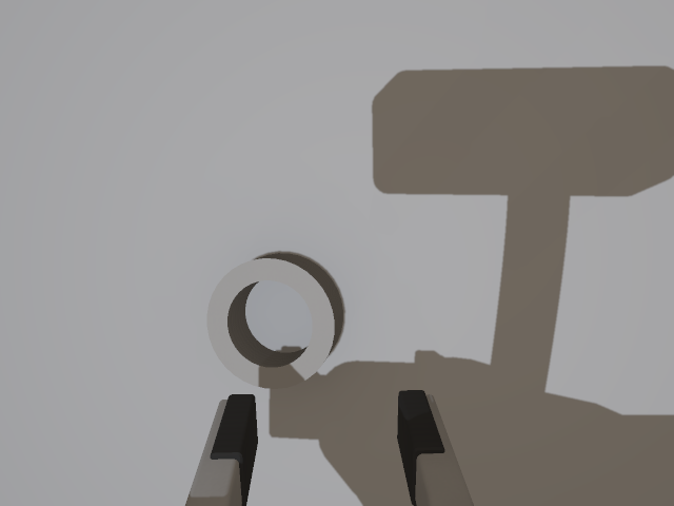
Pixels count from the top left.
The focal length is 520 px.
What's the distance from my viewpoint to the surface at (655, 193)?
Answer: 17.9 cm
Of the two, the surface at (142, 374) and the surface at (492, 227), which one is farther back?
Answer: the surface at (142, 374)
How far back from the lens is the surface at (265, 124)?
Answer: 20.1 cm
